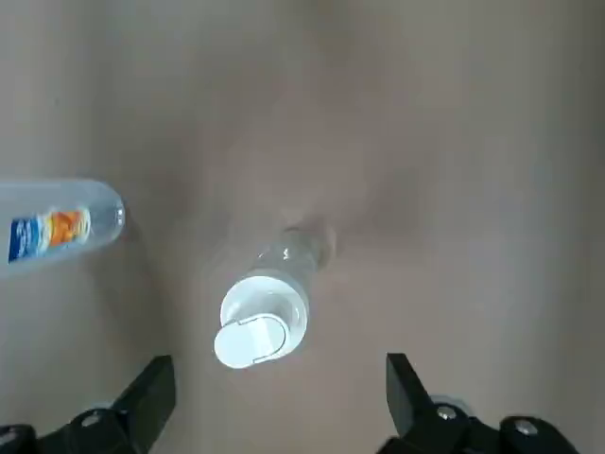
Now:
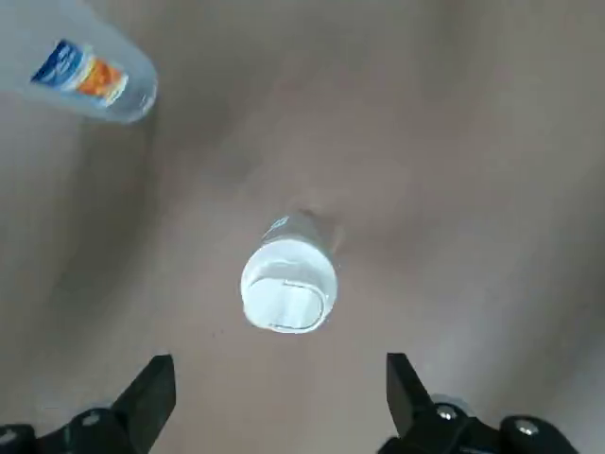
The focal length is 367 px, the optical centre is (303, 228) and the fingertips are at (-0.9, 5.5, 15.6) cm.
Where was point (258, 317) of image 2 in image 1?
[230, 361]
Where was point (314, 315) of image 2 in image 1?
[279, 339]
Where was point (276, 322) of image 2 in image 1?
[252, 357]
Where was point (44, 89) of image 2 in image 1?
[25, 260]
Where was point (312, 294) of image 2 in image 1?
[270, 321]
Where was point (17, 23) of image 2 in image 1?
out of view
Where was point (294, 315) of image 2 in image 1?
[263, 345]
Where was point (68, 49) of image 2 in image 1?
[22, 223]
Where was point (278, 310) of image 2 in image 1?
[248, 347]
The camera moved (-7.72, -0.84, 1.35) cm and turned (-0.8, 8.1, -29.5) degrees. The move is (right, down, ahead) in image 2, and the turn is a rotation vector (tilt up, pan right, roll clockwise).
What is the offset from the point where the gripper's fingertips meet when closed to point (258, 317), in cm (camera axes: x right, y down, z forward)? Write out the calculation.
Match in image 1: (230, 361)
Lens distortion: small
Corrected for the turn = (230, 361) rotated by (0.8, -8.1, 29.5) degrees = (118, 293)
Disparity in x = 118 - 258 = -140 px
Pixels from centre = 118 - 303 = -185 px
Depth = (focal length · move right - pixels from centre · move ahead) / disparity = (367 · (-7.72) - (-185) · 1.35) / (-140) = (-2833.24 - (-249.75)) / (-140) = -2583.49 / (-140) = 18.5 cm
Right of the camera = (x - centre x) · depth / focal length = (258 - 303) · 18.5 / 367 = -2.3 cm
Down from the camera = (y - centre y) · depth / focal length = (317 - 228) · 18.5 / 367 = 4.5 cm
From the fingertips = (right, down, depth) - fingertips = (-2.3, 4.5, 18.5) - (-0.9, 5.5, 15.6) = (-1.4, -1.0, 2.9) cm
If I closed now, would that point be between the fingertips? no
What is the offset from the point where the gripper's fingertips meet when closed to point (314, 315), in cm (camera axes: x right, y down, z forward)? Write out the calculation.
Match in image 1: (279, 339)
Lens distortion: small
Corrected for the turn = (279, 339) rotated by (0.8, -8.1, 29.5) degrees = (176, 297)
Disparity in x = 176 - 314 = -138 px
Pixels from centre = 176 - 303 = -127 px
Depth = (focal length · move right - pixels from centre · move ahead) / disparity = (367 · (-7.72) - (-127) · 1.35) / (-138) = (-2833.24 - (-171.45)) / (-138) = -2661.79 / (-138) = 19.3 cm
Right of the camera = (x - centre x) · depth / focal length = (314 - 303) · 19.3 / 367 = 0.6 cm
Down from the camera = (y - centre y) · depth / focal length = (315 - 228) · 19.3 / 367 = 4.6 cm
From the fingertips = (right, down, depth) - fingertips = (0.6, 4.6, 19.3) - (-0.9, 5.5, 15.6) = (1.5, -0.9, 3.7) cm
If I closed now, would that point be between the fingertips? no
